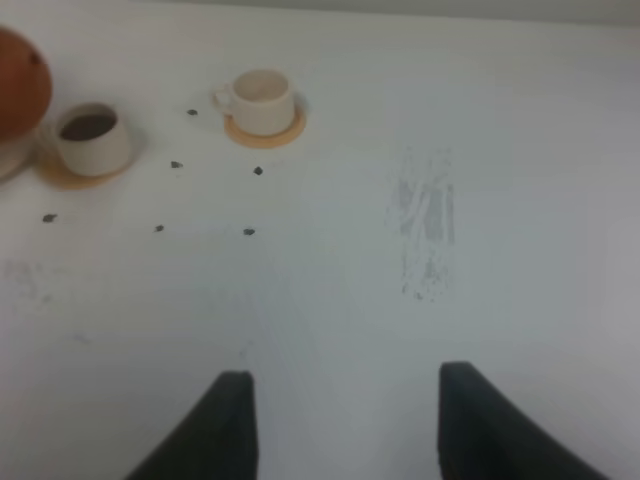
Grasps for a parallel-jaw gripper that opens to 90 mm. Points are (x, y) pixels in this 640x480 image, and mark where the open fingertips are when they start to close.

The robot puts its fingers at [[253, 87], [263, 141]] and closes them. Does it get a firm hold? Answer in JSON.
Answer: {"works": true}

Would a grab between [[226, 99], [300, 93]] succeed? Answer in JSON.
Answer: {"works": false, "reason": "slips"}

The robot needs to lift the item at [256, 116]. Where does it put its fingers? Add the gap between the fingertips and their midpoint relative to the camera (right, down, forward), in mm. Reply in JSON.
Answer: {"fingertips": [[208, 101], [297, 119]], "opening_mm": 87, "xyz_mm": [-59, -120, 542]}

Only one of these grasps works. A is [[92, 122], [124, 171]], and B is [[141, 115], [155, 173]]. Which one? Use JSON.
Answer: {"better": "A", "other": "slips"}

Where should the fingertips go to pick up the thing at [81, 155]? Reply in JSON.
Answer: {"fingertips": [[48, 163], [142, 136]]}

